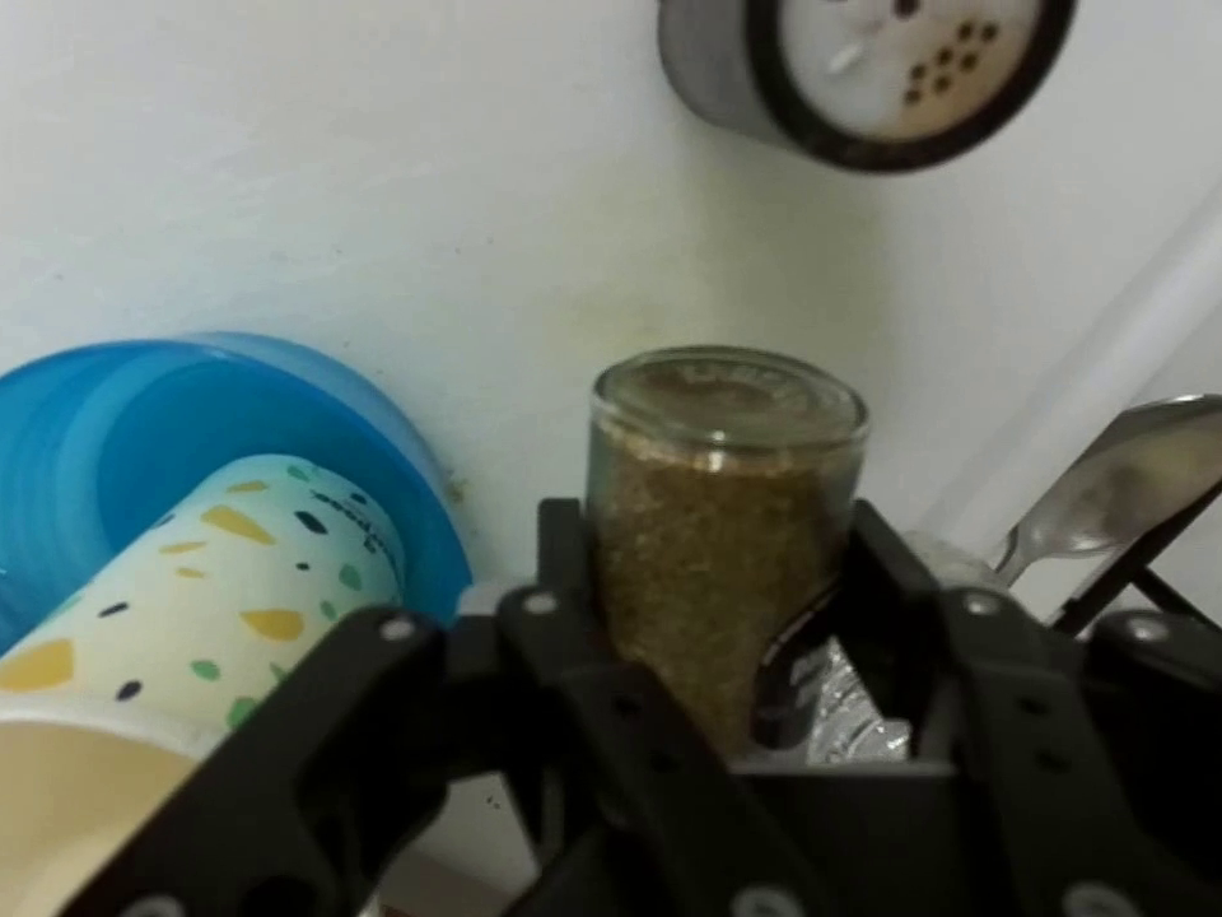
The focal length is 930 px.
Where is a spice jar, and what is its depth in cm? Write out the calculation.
Position in the image: (728, 428)
Opposite edges: (591, 530), (838, 568)
Size in the image = sqrt((838 - 591)^2 + (568 - 530)^2) = 250 px
Physical size: about 3.8 cm
Distance = focal length * physical size / size in the image = 930 * 3.8 / 250 = 14.1 cm
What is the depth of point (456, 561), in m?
0.195
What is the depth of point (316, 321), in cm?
21.7
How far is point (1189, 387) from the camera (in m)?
0.238
